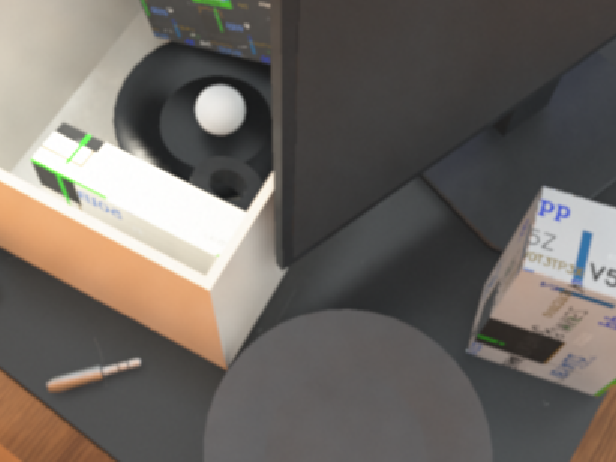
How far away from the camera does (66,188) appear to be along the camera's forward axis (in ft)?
2.043

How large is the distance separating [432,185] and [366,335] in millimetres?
151

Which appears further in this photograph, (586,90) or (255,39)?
(586,90)

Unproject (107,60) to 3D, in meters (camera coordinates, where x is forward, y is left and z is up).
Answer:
(0.765, 0.188, 0.159)

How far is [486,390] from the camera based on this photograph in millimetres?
643

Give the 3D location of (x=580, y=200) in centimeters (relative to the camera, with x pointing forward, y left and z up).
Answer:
(52.2, -17.2, 1.9)

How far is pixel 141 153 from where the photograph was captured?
2.314ft

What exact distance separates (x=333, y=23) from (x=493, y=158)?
38.0 cm

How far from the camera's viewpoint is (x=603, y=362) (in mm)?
582

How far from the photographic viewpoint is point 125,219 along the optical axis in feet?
2.018

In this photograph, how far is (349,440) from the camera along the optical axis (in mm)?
620

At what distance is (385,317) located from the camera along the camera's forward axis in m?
0.642

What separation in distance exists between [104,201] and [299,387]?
0.204 metres

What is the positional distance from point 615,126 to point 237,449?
1.420 ft

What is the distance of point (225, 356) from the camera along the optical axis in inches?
24.26

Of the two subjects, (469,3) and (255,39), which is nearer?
(469,3)
